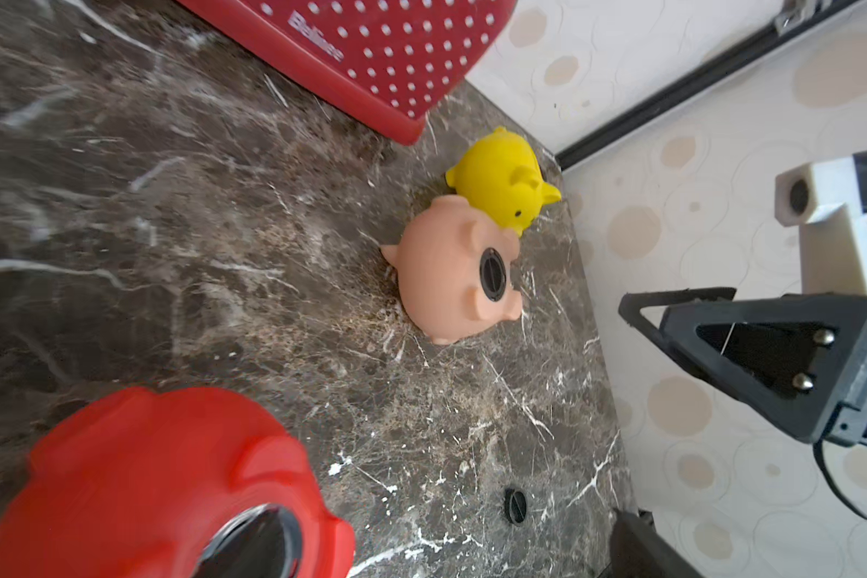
To line the gripper up with the yellow piggy bank @ column 502, row 180, it needs to move 6.5 cm to the right.
The vertical component of the yellow piggy bank @ column 502, row 180's offset from the gripper axis, in the wrist image, is 3.8 cm up.
